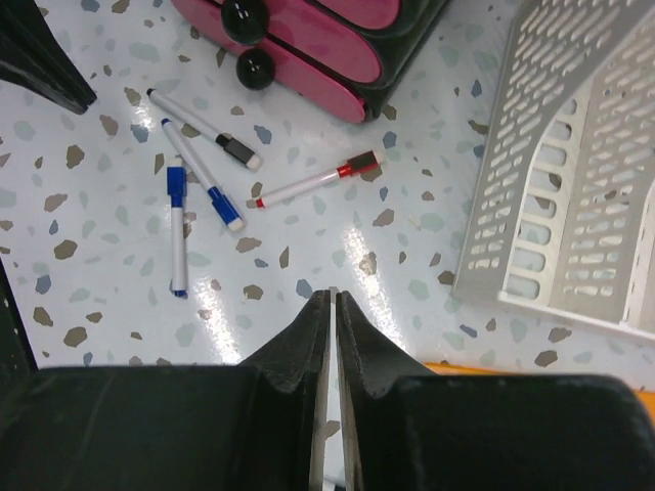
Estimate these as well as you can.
1. Pick the nearer of point (383, 65) and point (594, 288).
point (383, 65)
2. Pick the nearer of point (137, 63) and point (46, 95).
point (46, 95)
3. Pick the nearer of point (316, 376) and point (454, 20).
point (316, 376)
4. Length of the straight line joining point (316, 376) and point (383, 65)?
0.217 m
5. What is the depth value of point (301, 146)?
0.340 m
6. Now find how far point (454, 20) is from point (301, 146).
0.180 m
7. What is the Euclidean distance between point (46, 95) and point (137, 63)?
0.154 m
